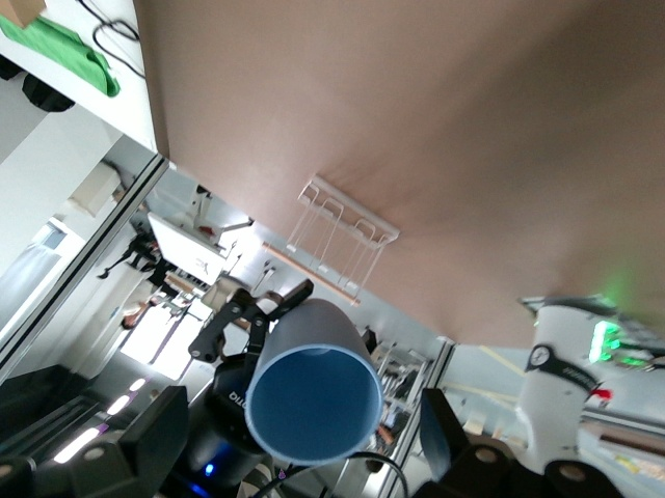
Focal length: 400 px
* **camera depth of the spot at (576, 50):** 15in.
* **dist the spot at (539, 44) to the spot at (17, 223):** 126in.
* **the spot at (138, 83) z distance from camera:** 35in.
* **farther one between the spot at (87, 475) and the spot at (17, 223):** The spot at (17, 223).
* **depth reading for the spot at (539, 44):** 15in.
